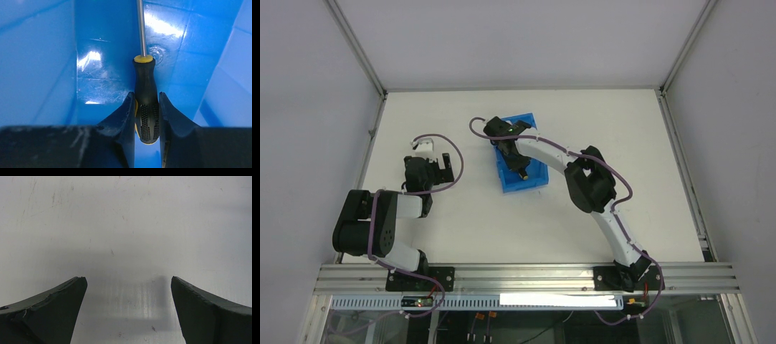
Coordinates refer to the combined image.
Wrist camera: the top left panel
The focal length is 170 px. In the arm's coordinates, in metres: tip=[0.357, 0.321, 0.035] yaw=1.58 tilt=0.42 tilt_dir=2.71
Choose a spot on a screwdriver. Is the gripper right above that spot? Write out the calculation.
Screwdriver: at (145, 78)
Where the gripper would land: (148, 95)
Error right in the image ≈ -0.004 m
Error up in the image ≈ 0.020 m
Image right, in the arm's axes = (cos(yaw), sin(yaw)) = (cos(1.58), sin(1.58)) = (-0.009, 1.000)
Image up, in the arm's axes = (-sin(yaw), cos(yaw)) = (-1.000, -0.009)
Move = error right · image right + error up · image up = -0.004 · (-0.009, 1.000) + 0.020 · (-1.000, -0.009) = (-0.020, -0.004) m
Goal = tip + move = (0.357, 0.321) + (-0.020, -0.004) = (0.337, 0.317) m
Distance to move = √((-0.020)² + (-0.004)²) = 0.02040 m
Lined up (within 0.02 m)? 0.02040 ≥ 0.02, so no
